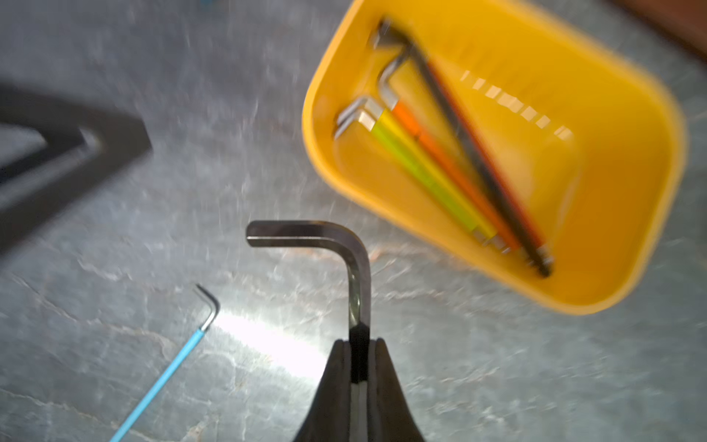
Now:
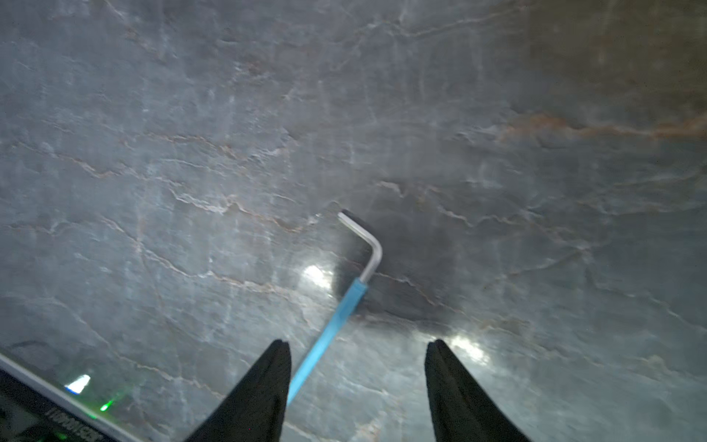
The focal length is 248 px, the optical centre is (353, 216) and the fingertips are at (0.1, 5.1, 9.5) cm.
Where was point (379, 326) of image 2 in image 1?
[210, 357]
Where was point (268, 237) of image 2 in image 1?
[146, 298]
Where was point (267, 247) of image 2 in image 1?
[144, 304]
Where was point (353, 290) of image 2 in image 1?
[196, 334]
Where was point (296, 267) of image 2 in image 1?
[162, 318]
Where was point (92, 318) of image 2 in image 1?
out of view
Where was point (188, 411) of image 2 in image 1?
[51, 432]
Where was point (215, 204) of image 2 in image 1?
[112, 274]
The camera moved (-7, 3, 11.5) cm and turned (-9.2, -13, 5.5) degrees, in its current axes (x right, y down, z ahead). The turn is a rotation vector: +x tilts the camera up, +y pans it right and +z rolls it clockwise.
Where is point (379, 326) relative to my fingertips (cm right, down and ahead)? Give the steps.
Same point in image 1: (210, 357)
Lens distortion: small
Corrected for the turn = (210, 357) rotated by (9.2, 13, -5.5) degrees = (294, 307)
Parallax in x = 294 − 379 = -85 px
Pixels from centre = 294 − 353 = -59 px
Depth = (focal length × move right − pixels from centre × move ahead) ÷ parallax = (248 × (-7) − (-59) × 11.5) ÷ (-85) = (-1736 − (-678.5)) ÷ (-85) = -1057.5 ÷ (-85) = 12.4 cm
Right of the camera ≈ 1.3 cm
Down from the camera ≈ 5.1 cm
Offset = (right, down, depth) − fingertips = (1.3, 5.1, 12.4) − (0.1, 5.1, 9.5) = (1.2, 0.0, 2.9) cm
Would closing now pinch that exact spot? no
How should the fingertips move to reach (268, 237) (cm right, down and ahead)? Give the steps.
Same point in image 1: (146, 298)
Lens distortion: small, but non-square pixels can throw off triangulation
Depth by eye ≈ 12.8 cm
Right of the camera = (x − centre x) × depth ÷ focal length = (268 − 353) × 12.8 ÷ 248 = -4.4 cm
Down from the camera = (y − centre y) × depth ÷ focal length = (237 − 216) × 12.8 ÷ 248 = 1.1 cm
Offset = (right, down, depth) − fingertips = (-4.4, 1.1, 12.8) − (0.1, 5.1, 9.5) = (-4.5, -4.0, 3.3) cm
Would closing now pinch that exact spot? no
